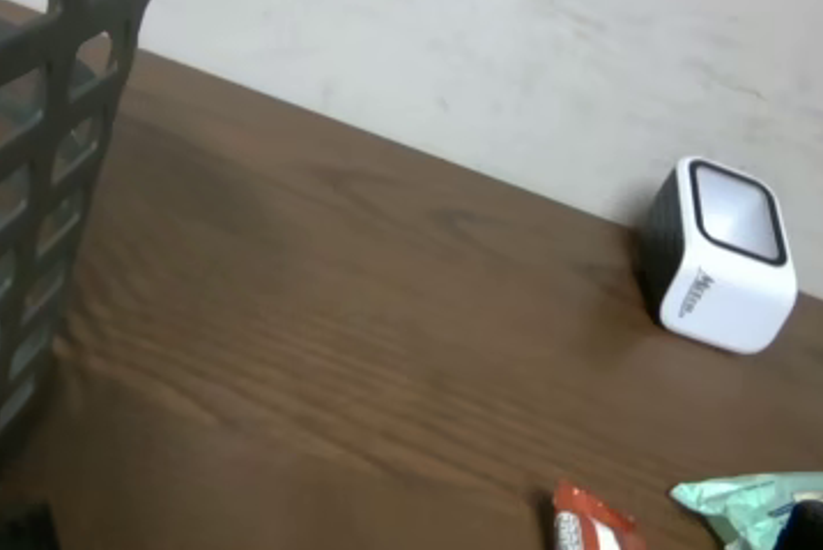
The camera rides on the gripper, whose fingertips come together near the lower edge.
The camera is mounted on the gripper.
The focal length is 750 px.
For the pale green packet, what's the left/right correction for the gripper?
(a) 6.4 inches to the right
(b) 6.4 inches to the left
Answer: (a)
